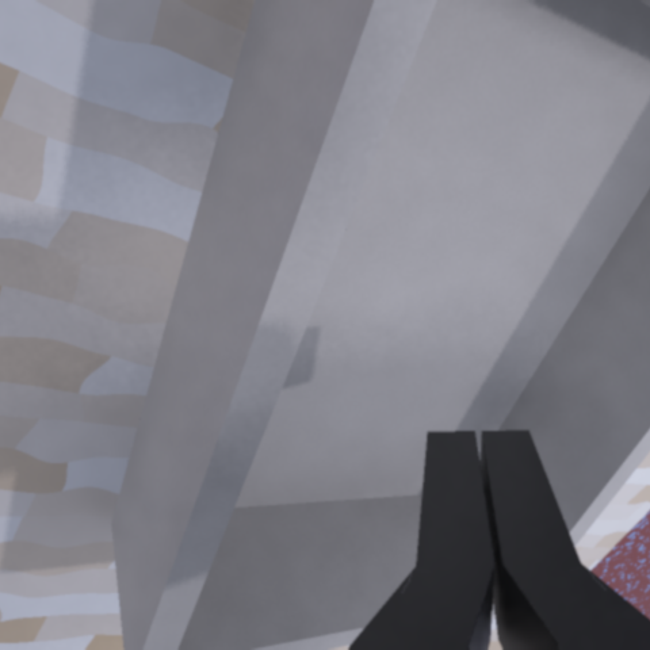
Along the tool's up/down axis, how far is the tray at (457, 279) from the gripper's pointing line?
up by 1.8 cm
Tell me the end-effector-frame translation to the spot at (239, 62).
left by 3.6 cm / up by 6.2 cm / forward by 1.5 cm
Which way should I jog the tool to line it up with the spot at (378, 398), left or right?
left
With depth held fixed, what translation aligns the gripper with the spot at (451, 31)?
left by 0.4 cm / up by 6.6 cm
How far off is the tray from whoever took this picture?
about 14.0 cm
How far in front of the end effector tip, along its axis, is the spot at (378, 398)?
about 4.0 cm
